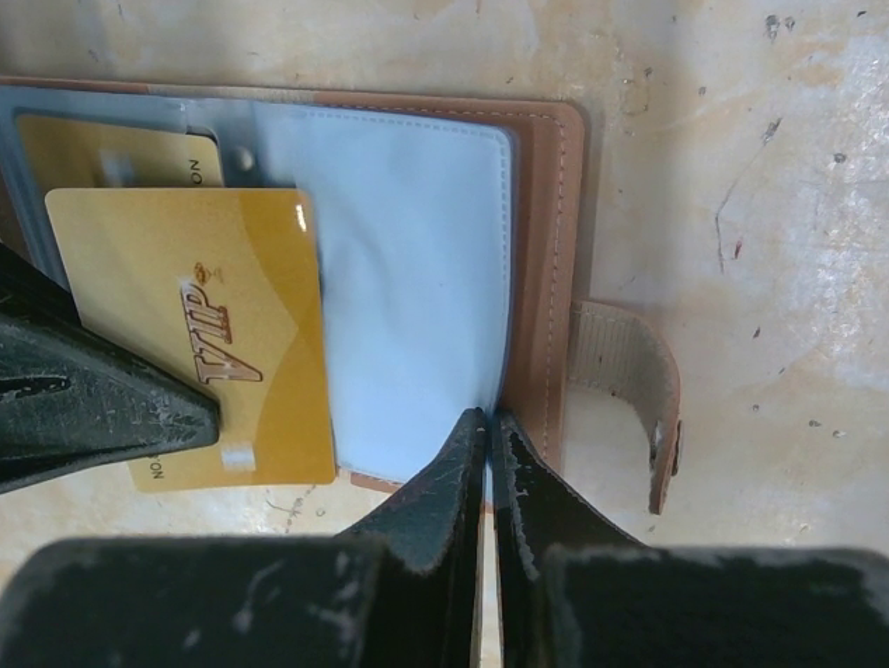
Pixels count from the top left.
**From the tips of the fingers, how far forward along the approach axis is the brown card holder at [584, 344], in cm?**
0.8 cm

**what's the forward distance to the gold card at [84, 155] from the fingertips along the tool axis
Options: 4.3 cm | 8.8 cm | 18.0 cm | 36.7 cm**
4.3 cm

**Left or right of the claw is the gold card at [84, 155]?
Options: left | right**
left

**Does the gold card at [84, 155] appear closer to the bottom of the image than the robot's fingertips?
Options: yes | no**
no

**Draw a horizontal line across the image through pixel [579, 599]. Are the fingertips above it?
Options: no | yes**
yes

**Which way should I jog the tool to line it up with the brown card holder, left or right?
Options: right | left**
right

